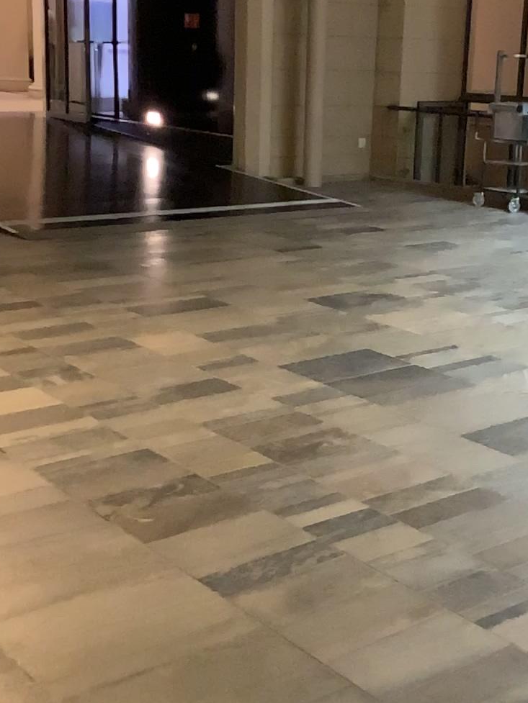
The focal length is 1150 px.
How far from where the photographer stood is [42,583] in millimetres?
3283

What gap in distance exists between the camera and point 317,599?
3.21 metres

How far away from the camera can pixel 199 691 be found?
2.76 m

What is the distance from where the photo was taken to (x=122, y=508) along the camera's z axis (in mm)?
3802

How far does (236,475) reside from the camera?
4099 millimetres

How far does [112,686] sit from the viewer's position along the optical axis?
278cm

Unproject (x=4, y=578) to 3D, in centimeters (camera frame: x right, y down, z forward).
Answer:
(-73, 64, 331)

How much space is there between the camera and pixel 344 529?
3.67 meters

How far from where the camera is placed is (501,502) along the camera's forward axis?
12.8 feet

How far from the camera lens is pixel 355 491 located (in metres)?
3.98
